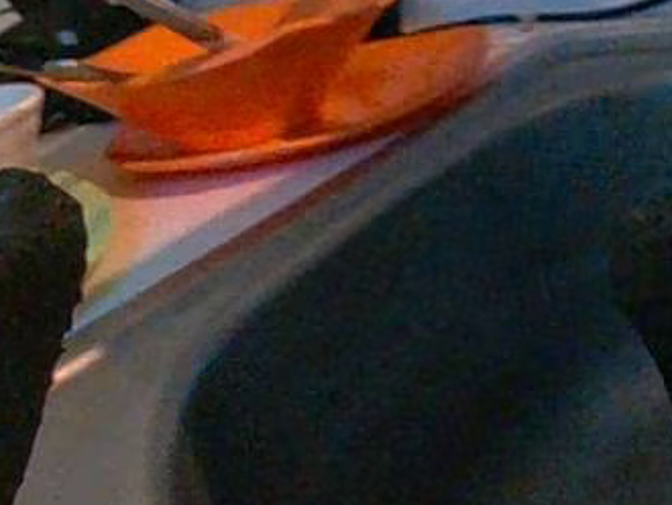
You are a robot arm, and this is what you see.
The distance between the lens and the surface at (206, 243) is 32.1 centimeters.
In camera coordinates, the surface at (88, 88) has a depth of 36.7 centimeters.
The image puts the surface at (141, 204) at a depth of 37.6 centimeters.
